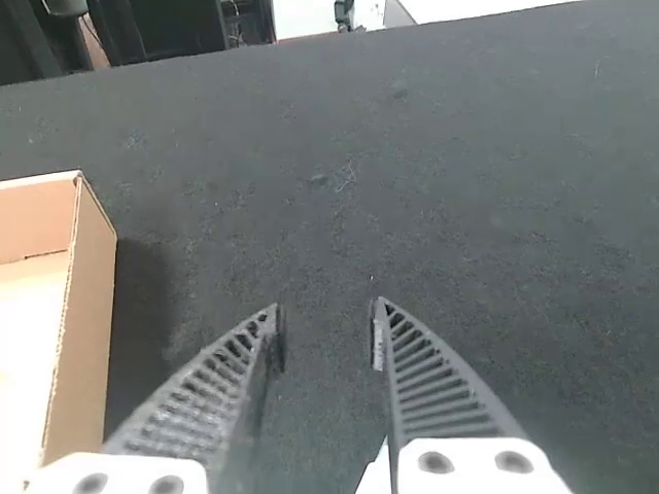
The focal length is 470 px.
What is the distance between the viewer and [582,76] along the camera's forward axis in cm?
34.1

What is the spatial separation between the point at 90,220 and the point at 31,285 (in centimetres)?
6.5

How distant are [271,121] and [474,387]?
270mm

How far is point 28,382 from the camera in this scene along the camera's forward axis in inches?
8.85

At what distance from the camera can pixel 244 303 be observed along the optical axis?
9.66 inches

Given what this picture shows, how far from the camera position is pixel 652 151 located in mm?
292

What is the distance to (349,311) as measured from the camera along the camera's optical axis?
239 millimetres

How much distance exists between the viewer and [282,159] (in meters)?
0.308

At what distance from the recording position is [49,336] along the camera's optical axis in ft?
0.784

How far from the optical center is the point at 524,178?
0.286m

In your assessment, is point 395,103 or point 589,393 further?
point 395,103

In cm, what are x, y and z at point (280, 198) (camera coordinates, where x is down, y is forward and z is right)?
(-2.7, 28.8, -2.6)

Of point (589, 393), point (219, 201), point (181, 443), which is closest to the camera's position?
point (181, 443)

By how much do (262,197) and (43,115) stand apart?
0.633ft

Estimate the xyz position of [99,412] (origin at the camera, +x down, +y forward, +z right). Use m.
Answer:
(0.074, 0.205, -0.098)

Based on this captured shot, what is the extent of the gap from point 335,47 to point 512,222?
8.27 inches

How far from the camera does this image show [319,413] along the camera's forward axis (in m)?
0.210

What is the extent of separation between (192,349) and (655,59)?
0.387 m

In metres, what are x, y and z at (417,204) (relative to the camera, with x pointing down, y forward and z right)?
(-0.023, 0.278, 0.056)

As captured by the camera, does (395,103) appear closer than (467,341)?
No

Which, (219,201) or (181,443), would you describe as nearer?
(181,443)

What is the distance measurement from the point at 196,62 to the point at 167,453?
0.357 meters

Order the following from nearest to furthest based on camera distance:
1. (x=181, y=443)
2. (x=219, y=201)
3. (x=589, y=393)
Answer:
(x=181, y=443) < (x=589, y=393) < (x=219, y=201)
